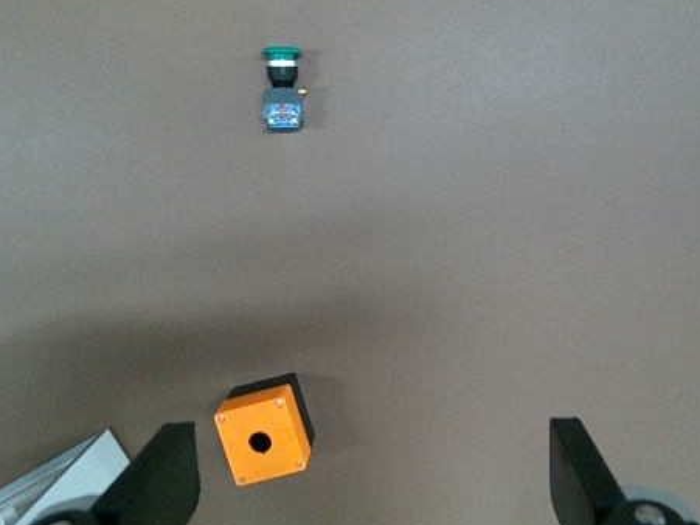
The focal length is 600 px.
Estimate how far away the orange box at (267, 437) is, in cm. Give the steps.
Physical size ~ 9.4 cm
Opposite edges: (252, 384), (278, 475)
Size in the image = sqrt((278 - 252)**2 + (475 - 384)**2) = 95 px
Depth = focal length * physical size / size in the image = 600 * 9.4 / 95 = 59.4 cm
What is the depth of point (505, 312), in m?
0.633
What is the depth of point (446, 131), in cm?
60.7
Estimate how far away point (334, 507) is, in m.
0.661
